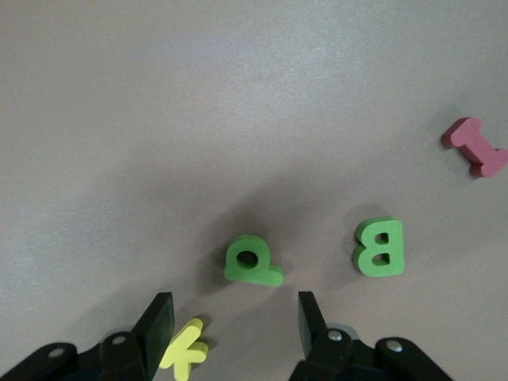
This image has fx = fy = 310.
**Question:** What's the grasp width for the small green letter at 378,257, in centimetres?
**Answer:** My estimate is 2.3 centimetres.

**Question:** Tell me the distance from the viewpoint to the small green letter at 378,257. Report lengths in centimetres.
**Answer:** I'd estimate 16.9 centimetres.

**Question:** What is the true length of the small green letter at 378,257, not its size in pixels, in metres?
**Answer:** It's 0.032 metres long.

